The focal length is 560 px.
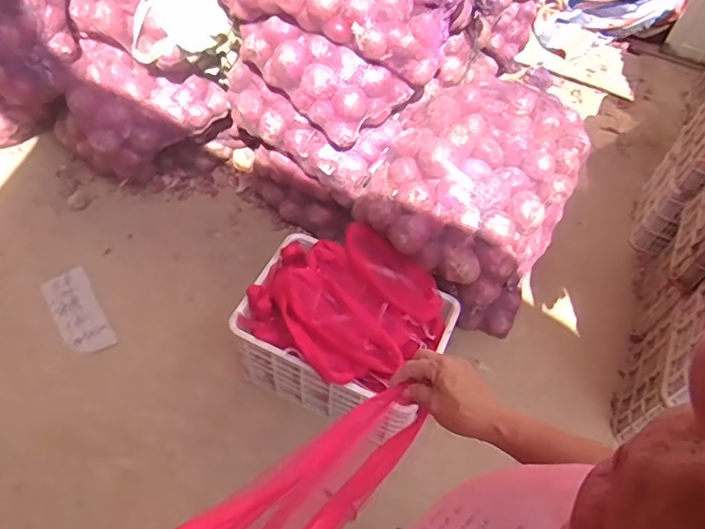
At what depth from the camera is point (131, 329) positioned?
1664 millimetres

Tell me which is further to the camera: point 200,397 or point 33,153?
point 33,153

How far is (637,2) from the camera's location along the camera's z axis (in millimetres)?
2205

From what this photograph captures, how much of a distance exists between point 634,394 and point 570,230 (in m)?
0.584

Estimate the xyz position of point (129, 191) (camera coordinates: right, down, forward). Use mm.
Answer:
(-764, -249, 1918)

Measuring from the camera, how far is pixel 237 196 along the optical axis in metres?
1.937

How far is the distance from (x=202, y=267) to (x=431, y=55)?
0.923 m

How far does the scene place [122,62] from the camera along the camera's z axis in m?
1.725

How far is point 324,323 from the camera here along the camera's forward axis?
134.3 cm

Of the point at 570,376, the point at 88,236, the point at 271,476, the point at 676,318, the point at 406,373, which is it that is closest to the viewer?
the point at 271,476

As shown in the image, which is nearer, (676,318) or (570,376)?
(676,318)

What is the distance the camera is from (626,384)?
1586 mm

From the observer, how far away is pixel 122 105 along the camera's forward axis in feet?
5.389

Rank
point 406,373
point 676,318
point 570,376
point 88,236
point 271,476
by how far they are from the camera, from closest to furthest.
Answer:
1. point 271,476
2. point 406,373
3. point 676,318
4. point 570,376
5. point 88,236

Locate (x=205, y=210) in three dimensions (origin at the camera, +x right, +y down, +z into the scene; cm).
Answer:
(-51.0, -18.7, 193.8)

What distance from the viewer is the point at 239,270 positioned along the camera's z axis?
68.29 inches

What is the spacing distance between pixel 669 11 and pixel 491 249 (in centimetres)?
157.7

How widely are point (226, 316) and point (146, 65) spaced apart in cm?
76.6

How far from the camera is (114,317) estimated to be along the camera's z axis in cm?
167.8

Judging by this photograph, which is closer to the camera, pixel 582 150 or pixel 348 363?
pixel 348 363

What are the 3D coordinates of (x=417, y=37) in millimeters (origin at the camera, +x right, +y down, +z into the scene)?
(155, -540, 1337)

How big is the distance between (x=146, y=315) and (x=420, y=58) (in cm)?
107.4

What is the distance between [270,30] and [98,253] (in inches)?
35.58
